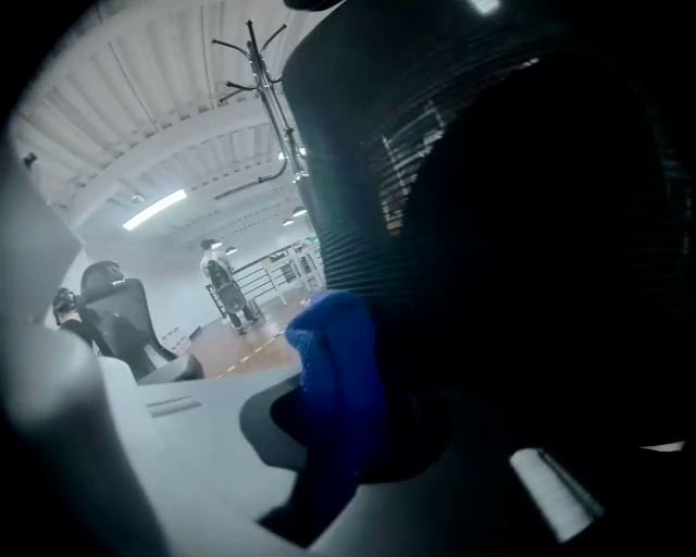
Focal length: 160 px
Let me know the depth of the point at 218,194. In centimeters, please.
about 293.3 centimeters
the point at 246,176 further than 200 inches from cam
no
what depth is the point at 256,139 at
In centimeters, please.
about 223.7 centimeters
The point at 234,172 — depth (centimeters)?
about 289.3 centimeters
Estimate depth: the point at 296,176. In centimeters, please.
about 41.2 centimeters
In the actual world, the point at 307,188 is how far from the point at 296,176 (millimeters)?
about 52 millimeters
